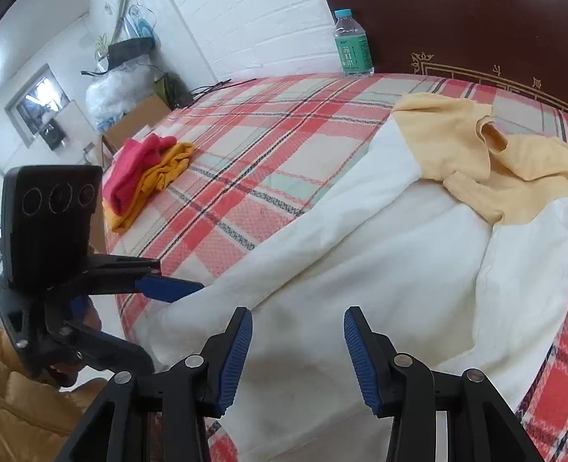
Camera-to-surface at column 378, row 60 range, in cm? A rough figure will do.
Approx. 39 centimetres.
Camera-to-surface at column 189, row 89 range, in cm? A rough figure will do.
Approx. 104 centimetres.
Camera-to-surface at column 454, row 234 range, in cm? A rough figure will do.
Approx. 14 centimetres.
Camera-to-surface at column 423, row 239 range, in cm? A rough figure will do.
Approx. 15 centimetres.
Camera-to-surface at column 220, row 157 range, in cm? A rough figure will do.
Approx. 36 centimetres.
Camera-to-surface at column 497, row 229 range, in cm? A rough figure will do.
Approx. 12 centimetres.
What's the distance to the surface at column 469, row 216 from the camera position, in cm? A rough figure will do.
Approx. 14 centimetres.
How far apart, point to point, are the surface at column 454, row 234 and the surface at column 497, row 229, in cm? A rough figure will do.
Approx. 3 centimetres.
